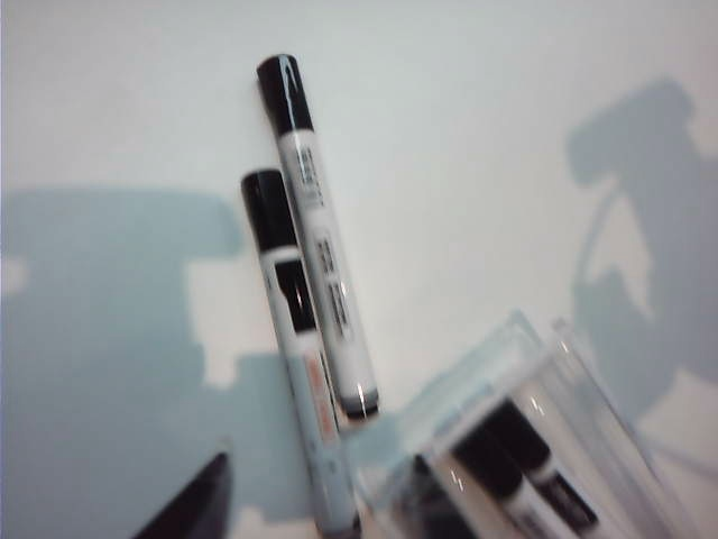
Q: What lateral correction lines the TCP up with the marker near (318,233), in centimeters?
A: Left: 1.1 cm
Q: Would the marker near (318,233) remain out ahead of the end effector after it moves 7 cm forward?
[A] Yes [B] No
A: A
